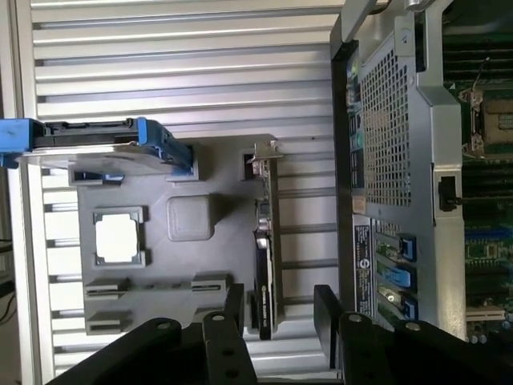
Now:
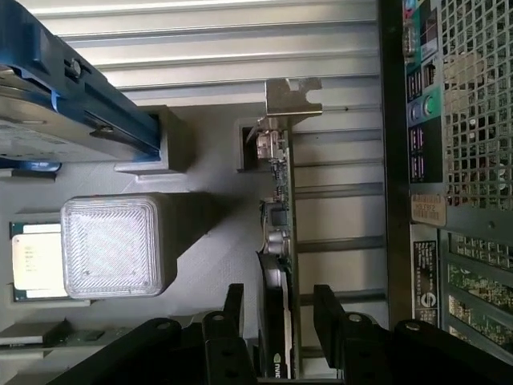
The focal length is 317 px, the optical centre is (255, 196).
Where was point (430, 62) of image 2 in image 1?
[358, 114]
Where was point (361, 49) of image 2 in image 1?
[323, 98]
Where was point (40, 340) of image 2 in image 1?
[116, 287]
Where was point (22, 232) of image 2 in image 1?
[101, 219]
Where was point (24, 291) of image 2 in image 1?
[103, 258]
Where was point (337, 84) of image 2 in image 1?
[307, 122]
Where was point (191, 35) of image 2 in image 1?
[210, 89]
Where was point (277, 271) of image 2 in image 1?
[264, 239]
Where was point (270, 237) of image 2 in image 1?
[260, 220]
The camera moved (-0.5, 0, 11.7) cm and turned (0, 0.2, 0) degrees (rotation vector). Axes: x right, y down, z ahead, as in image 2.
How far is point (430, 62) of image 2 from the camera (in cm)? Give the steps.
In image 1: (358, 114)
Lens distortion: small
Without the rotation = (358, 114) rotated by (0, -0.2, 0) degrees = (357, 114)
Parallax in x = 357 - 430 = -73 px
Pixels from centre = 357 - 255 = 102 px
Depth = (focal length * move right - pixels from centre * move ahead) / parallax = (317 * (-0.5) - 102 * 11.7) / (-73) = (-158.5 - 1193.4) / (-73) = -1351.9 / (-73) = 18.5 cm
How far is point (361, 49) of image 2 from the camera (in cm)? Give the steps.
In image 1: (323, 98)
Lens distortion: small
Without the rotation = (323, 98) rotated by (0, -0.2, 0) degrees = (322, 98)
Parallax in y = 98 - 49 = 49 px
Pixels from centre = 98 - 196 = -98 px
Depth = (focal length * move down - pixels from centre * move ahead) / parallax = (317 * 0 - (-98) * 11.7) / 49 = (0 - (-1146.6)) / 49 = 1146.6 / 49 = 23.4 cm
